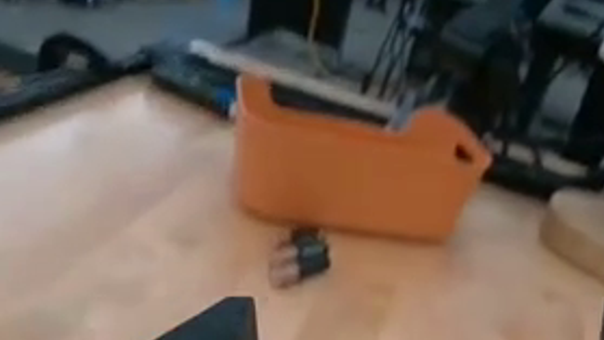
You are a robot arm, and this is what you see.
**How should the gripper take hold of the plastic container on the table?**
It should grasp the container gently by its rim and keep it upright while lifting.

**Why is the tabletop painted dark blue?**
The tabletop is not dark blue; it has a light wood finish.

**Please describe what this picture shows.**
The blurry picture shows an orange plastic container on a light wooden table, with a few small dark and copper-toned objects in front of it and dark equipment and cables in the background.

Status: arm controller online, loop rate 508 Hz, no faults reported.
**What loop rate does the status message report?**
508 Hz

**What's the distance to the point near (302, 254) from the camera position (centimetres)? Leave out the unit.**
47.7

